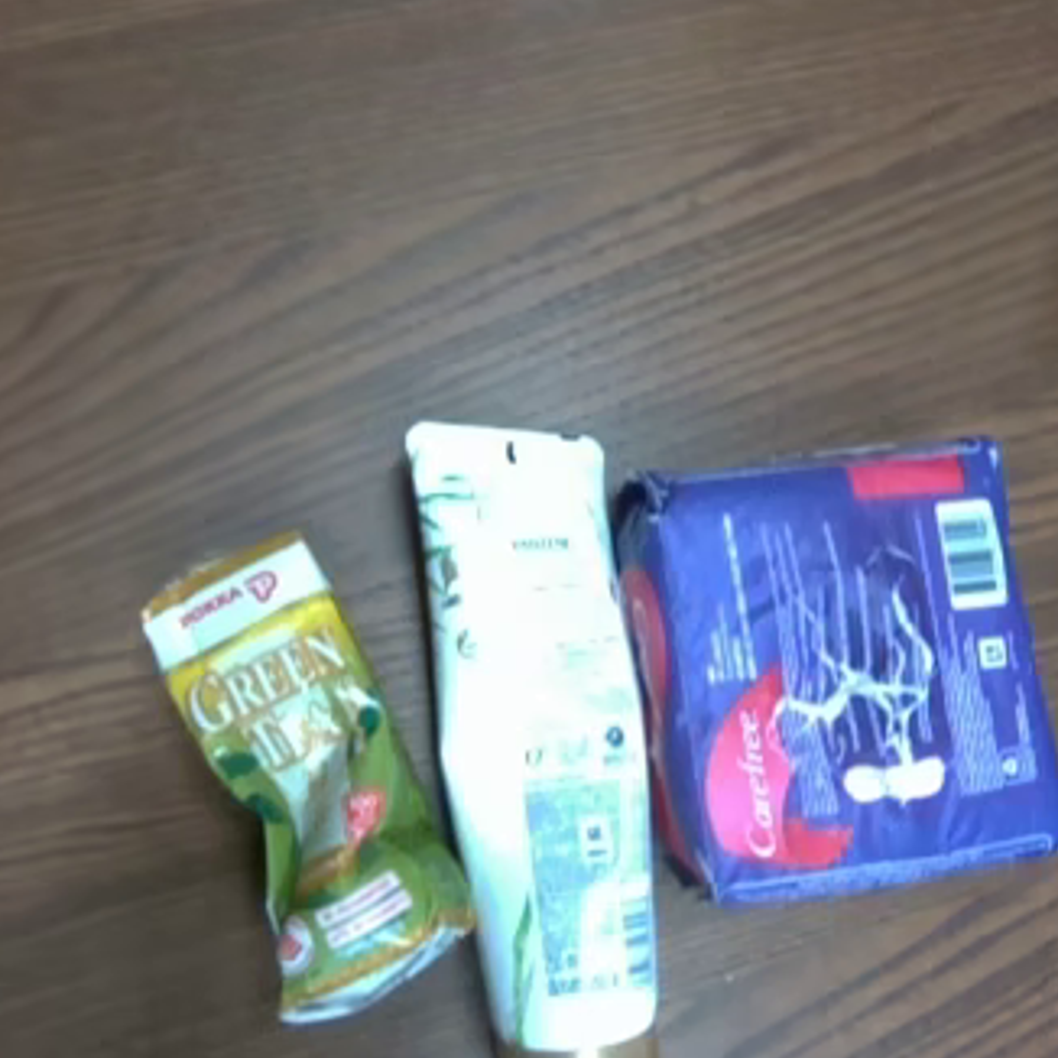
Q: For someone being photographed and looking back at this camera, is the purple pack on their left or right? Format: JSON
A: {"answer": "left"}
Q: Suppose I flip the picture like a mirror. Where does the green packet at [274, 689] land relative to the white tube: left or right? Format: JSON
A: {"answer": "right"}
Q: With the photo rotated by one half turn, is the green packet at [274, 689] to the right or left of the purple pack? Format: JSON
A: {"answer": "right"}
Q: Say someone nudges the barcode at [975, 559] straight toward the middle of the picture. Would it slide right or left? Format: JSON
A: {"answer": "left"}
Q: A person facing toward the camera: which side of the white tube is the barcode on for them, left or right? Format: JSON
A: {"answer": "left"}
